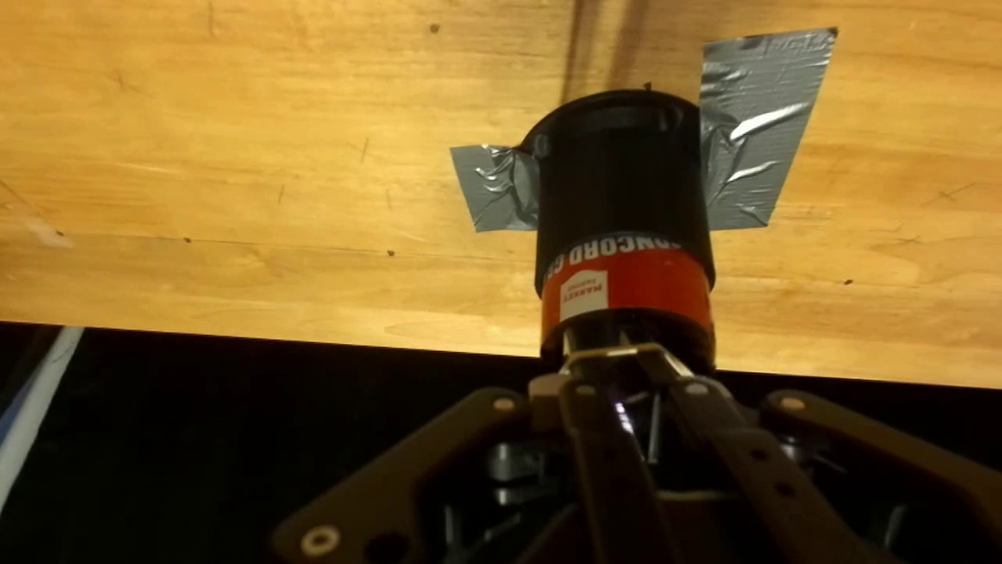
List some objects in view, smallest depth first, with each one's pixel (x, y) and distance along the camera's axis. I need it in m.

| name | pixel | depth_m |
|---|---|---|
| black cylindrical container | [624, 246] | 0.226 |
| silver duct tape | [758, 96] | 0.249 |

